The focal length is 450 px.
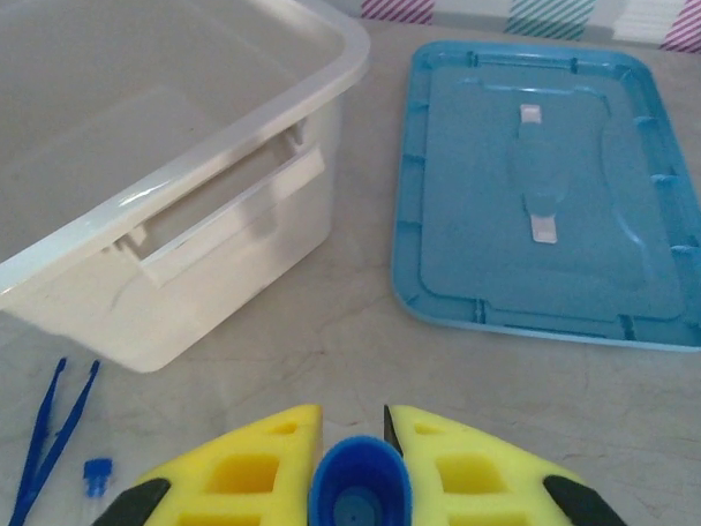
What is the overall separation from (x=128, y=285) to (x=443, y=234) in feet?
0.790

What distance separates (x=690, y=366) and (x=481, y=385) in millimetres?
148

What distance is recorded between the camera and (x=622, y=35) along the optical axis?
0.512m

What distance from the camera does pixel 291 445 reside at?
0.072m

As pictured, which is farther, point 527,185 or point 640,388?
point 527,185

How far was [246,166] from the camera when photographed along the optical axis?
8.19 inches

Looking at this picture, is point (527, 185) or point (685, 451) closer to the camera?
point (685, 451)

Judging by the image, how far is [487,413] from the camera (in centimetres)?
30.2

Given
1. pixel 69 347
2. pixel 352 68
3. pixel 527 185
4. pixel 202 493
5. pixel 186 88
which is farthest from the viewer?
pixel 186 88

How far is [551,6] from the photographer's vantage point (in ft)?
1.645

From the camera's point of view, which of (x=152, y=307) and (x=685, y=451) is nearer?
(x=152, y=307)

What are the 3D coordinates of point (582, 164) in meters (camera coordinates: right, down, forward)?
(0.210, -0.089, 0.408)

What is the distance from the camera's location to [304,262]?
0.365m

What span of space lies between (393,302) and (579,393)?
5.56 inches

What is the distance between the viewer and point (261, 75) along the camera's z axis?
1.078ft

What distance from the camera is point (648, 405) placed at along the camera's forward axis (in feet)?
0.994

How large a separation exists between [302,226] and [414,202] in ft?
0.379

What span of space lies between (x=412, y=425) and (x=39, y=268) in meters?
0.155

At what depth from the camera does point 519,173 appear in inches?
15.90

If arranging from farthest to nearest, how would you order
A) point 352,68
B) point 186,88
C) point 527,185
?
point 186,88 > point 527,185 > point 352,68

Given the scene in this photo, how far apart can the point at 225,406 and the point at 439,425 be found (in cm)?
25.8

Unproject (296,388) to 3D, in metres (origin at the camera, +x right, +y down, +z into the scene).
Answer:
(-0.037, 0.086, 0.313)

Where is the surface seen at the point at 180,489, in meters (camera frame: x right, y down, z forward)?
(-0.023, 0.030, 0.061)
